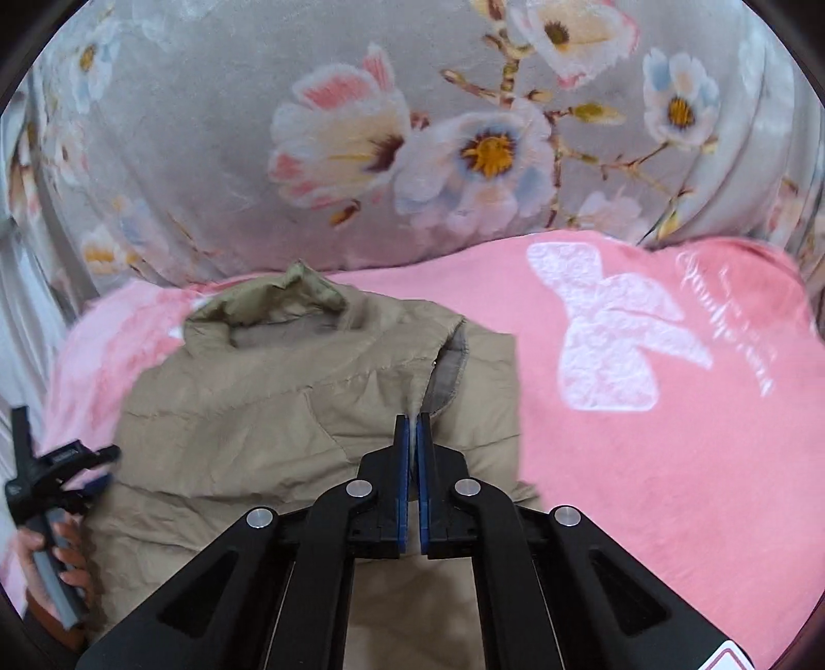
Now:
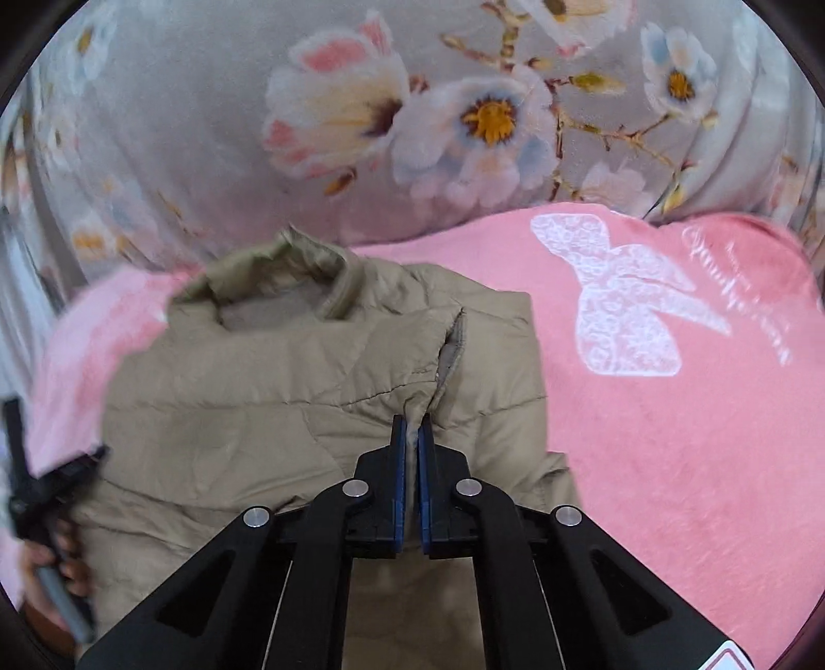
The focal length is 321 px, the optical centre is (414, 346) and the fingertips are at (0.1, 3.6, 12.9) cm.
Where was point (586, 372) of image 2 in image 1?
[565, 407]
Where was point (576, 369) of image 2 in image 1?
[556, 404]
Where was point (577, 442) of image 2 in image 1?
[550, 472]
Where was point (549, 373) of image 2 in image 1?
[530, 409]
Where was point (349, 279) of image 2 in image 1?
[353, 315]
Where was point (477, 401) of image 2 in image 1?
[459, 437]
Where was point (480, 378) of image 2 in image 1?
[463, 416]
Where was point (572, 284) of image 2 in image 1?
[561, 318]
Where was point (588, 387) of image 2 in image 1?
[565, 421]
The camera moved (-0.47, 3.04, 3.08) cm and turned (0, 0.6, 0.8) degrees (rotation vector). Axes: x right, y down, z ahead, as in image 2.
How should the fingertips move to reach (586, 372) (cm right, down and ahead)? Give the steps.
Match in image 1: (565, 407)
Lens distortion: too large to triangulate
Depth by eye ≈ 22.1 cm
Right of the camera ≈ 13.2 cm
Down from the camera ≈ 2.1 cm
From the fingertips = (right, down, depth) - fingertips = (13.2, 2.1, 22.1) - (0.1, 3.6, 12.9) = (13.1, -1.5, 9.2) cm
Is that point where the fingertips would close? no
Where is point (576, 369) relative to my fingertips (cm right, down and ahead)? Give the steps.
Match in image 1: (556, 404)
Lens distortion: too large to triangulate
Depth by eye ≈ 22.4 cm
Right of the camera ≈ 12.5 cm
Down from the camera ≈ 1.8 cm
From the fingertips = (right, down, depth) - fingertips = (12.5, 1.8, 22.4) - (0.1, 3.6, 12.9) = (12.4, -1.8, 9.5) cm
Is that point where the fingertips would close? no
